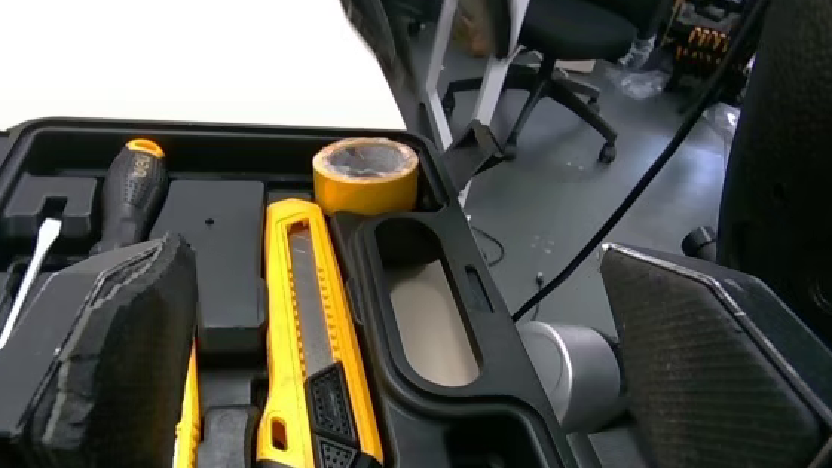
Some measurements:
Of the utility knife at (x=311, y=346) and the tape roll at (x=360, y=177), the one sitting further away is the tape roll.
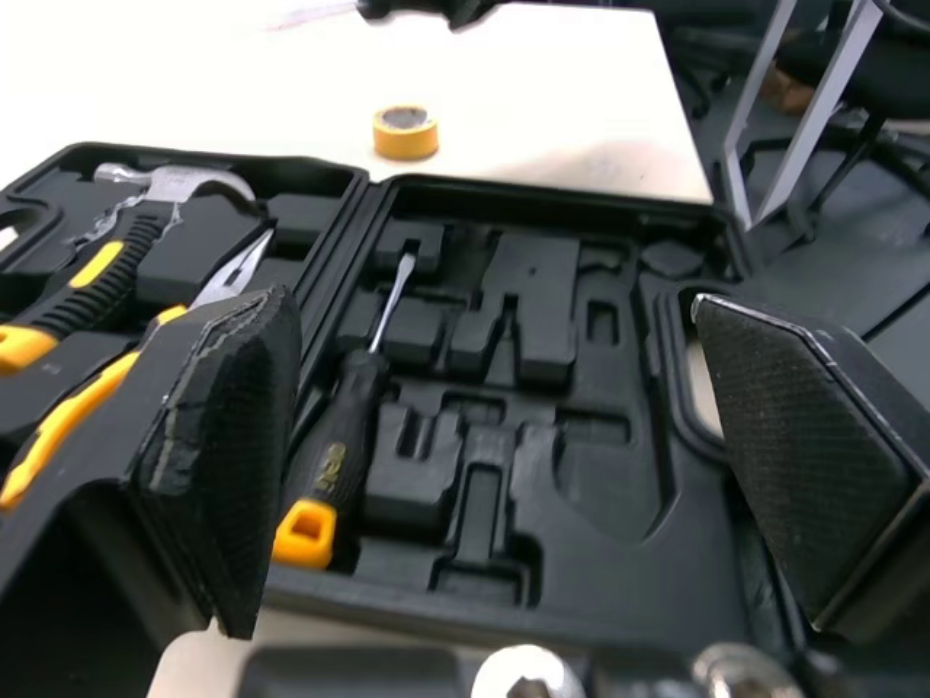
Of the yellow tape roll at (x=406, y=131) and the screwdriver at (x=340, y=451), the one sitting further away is the yellow tape roll.
